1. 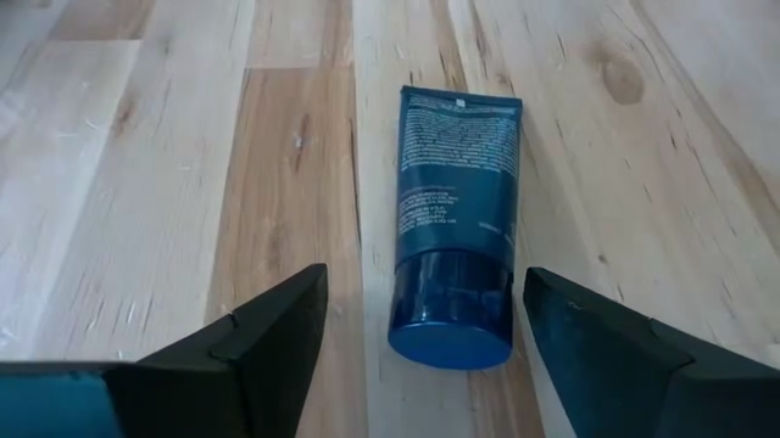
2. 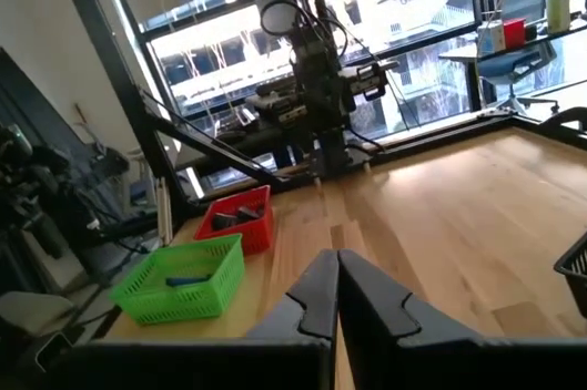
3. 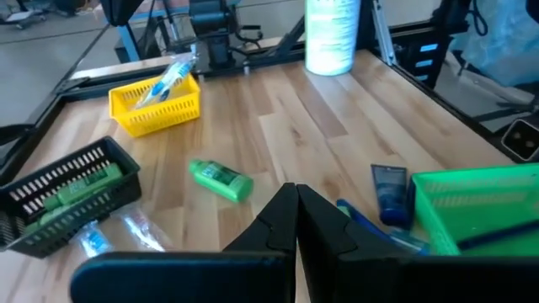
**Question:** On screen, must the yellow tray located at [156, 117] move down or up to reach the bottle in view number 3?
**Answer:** down

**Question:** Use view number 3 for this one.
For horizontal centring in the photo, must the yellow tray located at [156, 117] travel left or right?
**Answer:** right

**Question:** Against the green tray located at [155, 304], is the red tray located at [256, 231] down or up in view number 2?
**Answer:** up

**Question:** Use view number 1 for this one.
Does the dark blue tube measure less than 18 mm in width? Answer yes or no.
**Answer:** No

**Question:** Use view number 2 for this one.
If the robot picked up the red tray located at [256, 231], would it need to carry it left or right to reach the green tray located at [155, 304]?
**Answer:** left

